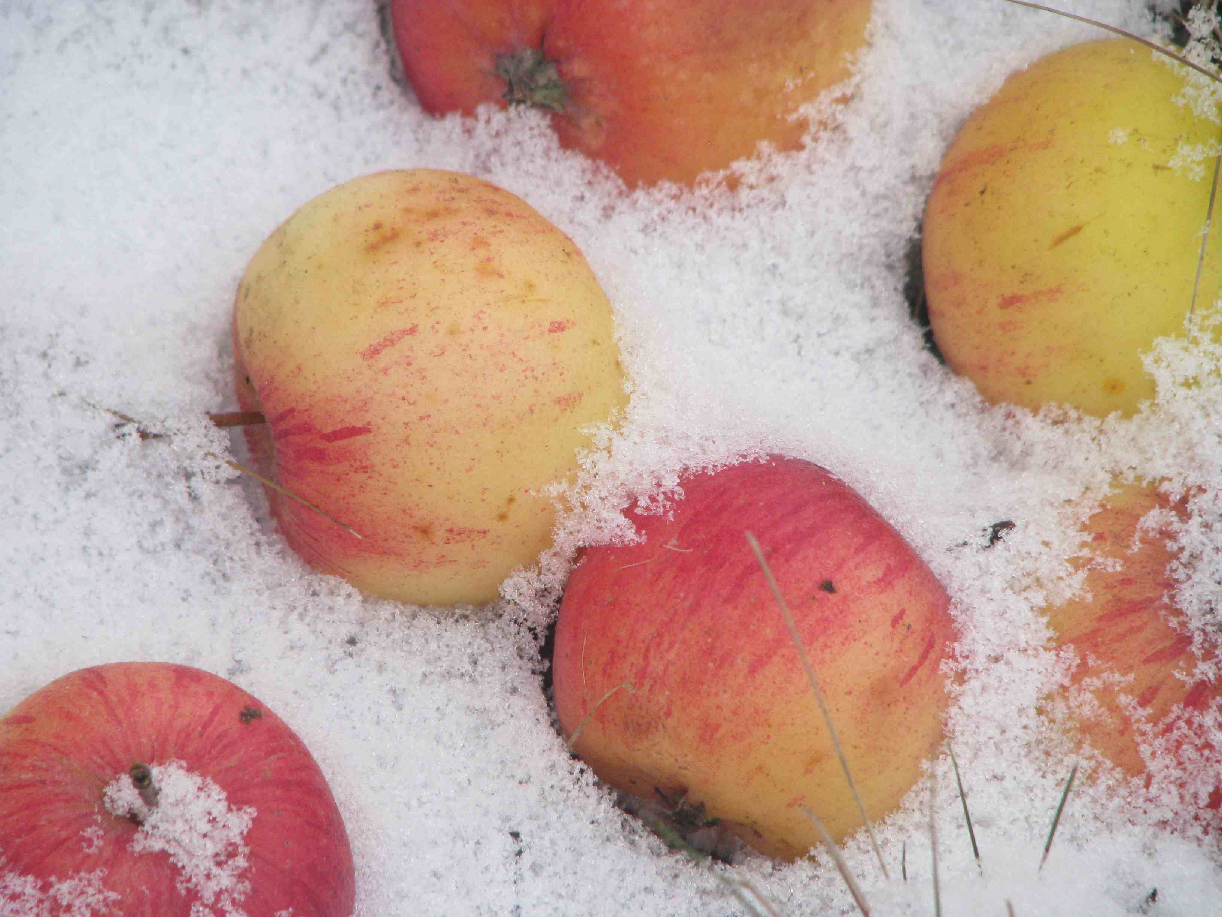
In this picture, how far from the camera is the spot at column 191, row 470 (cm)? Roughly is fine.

Close to 22cm.

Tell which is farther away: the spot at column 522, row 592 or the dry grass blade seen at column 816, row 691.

The spot at column 522, row 592, I'd say.

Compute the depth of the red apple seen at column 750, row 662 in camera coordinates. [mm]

183mm, roughly.

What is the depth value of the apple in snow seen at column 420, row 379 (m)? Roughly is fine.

I'd estimate 0.19m.

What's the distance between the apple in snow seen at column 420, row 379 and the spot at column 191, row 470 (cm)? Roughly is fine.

Close to 6cm.

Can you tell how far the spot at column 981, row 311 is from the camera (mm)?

I'd estimate 221mm.

